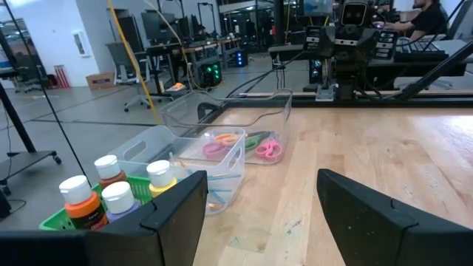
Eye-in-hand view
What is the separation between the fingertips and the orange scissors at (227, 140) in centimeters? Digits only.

42.1

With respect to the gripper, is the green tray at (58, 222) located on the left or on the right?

left

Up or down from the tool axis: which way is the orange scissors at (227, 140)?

down

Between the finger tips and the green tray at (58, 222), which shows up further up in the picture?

the finger tips

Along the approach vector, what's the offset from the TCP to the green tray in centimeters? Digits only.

13.4

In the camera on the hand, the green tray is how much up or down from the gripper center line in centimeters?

down 14.0

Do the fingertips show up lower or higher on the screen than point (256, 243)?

higher

